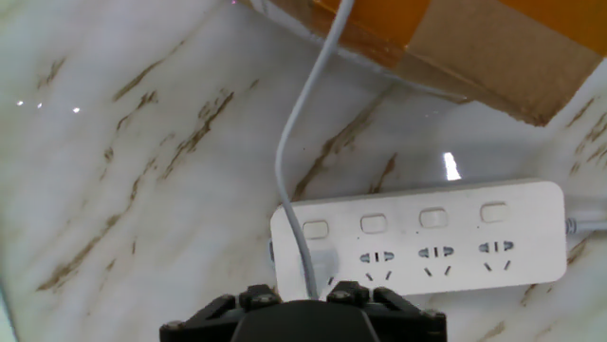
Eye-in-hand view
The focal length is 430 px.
Question: I'm checking: pixel 134,288 further than 14 cm from the camera?
Answer: Yes.

Question: Which is nearer to us in this shot, pixel 257,44 or pixel 339,31?
Answer: Pixel 339,31.

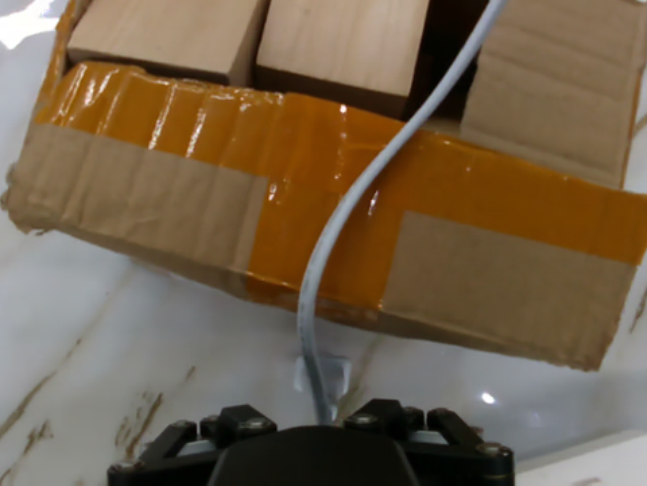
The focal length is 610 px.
Question: I'm checking: pixel 97,138 further than 50 cm from the camera?
Answer: No.

Question: Which is nearer to us in this shot, pixel 426,315 or pixel 337,78?
Answer: Pixel 426,315.

